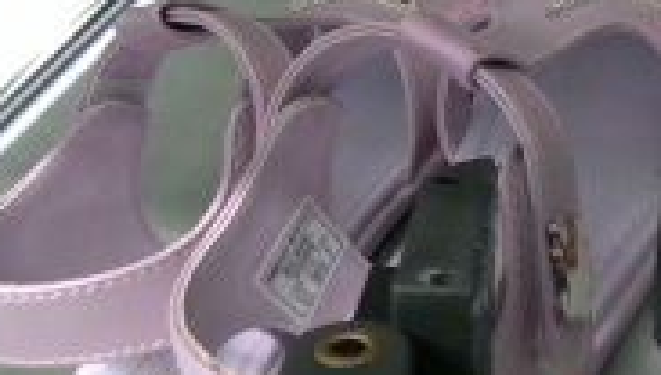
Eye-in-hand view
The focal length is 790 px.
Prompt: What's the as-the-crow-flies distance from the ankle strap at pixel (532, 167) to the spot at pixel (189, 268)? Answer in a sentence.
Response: The Euclidean distance from the ankle strap at pixel (532, 167) to the spot at pixel (189, 268) measures 65 millimetres.

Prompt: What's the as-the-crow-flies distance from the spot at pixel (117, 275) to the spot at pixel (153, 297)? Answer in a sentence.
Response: The Euclidean distance from the spot at pixel (117, 275) to the spot at pixel (153, 297) measures 7 millimetres.

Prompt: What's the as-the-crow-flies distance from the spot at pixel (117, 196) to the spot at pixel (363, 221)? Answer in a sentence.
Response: The Euclidean distance from the spot at pixel (117, 196) to the spot at pixel (363, 221) measures 56 millimetres.

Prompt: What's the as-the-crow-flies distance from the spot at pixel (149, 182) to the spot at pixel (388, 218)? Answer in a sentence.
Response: The Euclidean distance from the spot at pixel (149, 182) to the spot at pixel (388, 218) measures 103 millimetres.

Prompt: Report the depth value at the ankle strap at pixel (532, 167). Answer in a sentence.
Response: The estimated depth of the ankle strap at pixel (532, 167) from the camera is 105 millimetres.

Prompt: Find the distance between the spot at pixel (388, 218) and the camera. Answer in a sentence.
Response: The depth of the spot at pixel (388, 218) is 199 millimetres.

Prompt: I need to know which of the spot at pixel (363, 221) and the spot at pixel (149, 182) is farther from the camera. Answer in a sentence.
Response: Checking the spot at pixel (363, 221) against the spot at pixel (149, 182), the farther from the camera turns out to be the spot at pixel (149, 182).

